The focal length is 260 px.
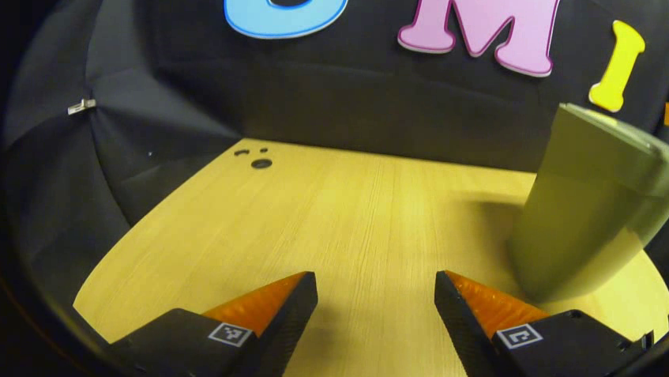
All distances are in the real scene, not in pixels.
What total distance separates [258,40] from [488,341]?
63.7 cm

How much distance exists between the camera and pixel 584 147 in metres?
0.172

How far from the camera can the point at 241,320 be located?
0.325 ft

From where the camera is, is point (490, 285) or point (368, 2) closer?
point (490, 285)

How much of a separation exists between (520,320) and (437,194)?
48.3 cm

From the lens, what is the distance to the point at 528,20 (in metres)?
0.284

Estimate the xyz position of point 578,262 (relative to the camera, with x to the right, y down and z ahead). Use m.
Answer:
(0.272, 0.111, 0.177)

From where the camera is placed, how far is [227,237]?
40.9cm

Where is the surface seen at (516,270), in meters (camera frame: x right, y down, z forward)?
(0.289, 0.166, 0.317)

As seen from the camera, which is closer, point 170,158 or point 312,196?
point 312,196

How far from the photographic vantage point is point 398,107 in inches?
20.81

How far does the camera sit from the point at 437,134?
1.815 feet

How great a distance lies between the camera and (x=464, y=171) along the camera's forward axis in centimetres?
62.4

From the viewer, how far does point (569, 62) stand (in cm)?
30.2

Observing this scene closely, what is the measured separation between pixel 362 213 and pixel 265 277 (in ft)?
0.754

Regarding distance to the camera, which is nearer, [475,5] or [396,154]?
[475,5]

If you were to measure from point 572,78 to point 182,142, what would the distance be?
104.4cm
